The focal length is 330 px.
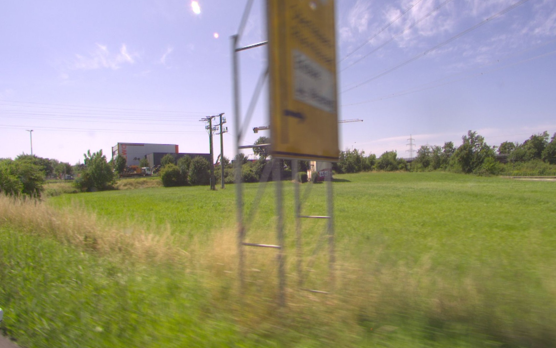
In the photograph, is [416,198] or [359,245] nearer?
[359,245]

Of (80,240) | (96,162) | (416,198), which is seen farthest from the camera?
(96,162)

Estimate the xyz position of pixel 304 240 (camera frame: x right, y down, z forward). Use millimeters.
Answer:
(1020, 2466, 12610)

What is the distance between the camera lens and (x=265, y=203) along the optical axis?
96.2 ft

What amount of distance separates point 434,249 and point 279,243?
5.45 meters

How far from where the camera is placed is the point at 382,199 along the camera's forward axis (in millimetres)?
30534

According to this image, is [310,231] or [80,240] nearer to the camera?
[80,240]

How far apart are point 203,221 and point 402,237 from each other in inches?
457

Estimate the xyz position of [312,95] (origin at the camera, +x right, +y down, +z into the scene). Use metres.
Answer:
(0.41, -0.89, 3.90)

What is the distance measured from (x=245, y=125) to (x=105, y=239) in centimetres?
546

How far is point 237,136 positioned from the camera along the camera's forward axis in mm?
3487

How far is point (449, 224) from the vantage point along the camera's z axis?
53.0ft

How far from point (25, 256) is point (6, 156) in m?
27.3

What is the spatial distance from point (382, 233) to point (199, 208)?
60.0 feet

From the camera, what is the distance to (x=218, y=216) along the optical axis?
74.7 ft

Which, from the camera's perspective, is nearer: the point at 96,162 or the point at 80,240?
the point at 80,240

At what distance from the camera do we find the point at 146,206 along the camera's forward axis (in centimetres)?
3086

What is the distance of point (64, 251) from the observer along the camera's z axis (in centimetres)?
577

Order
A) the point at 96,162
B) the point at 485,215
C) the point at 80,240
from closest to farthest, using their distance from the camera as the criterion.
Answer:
the point at 80,240 → the point at 485,215 → the point at 96,162

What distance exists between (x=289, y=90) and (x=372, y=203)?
27202 mm

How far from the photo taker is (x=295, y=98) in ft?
11.4

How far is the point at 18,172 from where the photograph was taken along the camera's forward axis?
25655mm

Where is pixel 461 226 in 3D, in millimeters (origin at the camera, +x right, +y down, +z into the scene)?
(8828, 2425, 15247)
